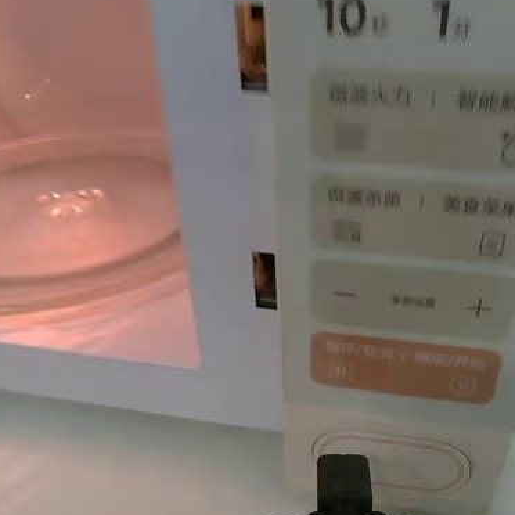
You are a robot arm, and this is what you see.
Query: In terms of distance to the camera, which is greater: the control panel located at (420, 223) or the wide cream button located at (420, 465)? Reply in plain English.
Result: Of the control panel located at (420, 223) and the wide cream button located at (420, 465), the camera is farther from the wide cream button.
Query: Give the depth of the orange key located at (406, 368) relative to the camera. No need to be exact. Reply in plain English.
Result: From where the picture was taken, the orange key located at (406, 368) is about 17 cm away.
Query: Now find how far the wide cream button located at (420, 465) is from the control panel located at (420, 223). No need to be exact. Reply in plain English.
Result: The actual distance between the control panel located at (420, 223) and the wide cream button located at (420, 465) is close to 10 cm.
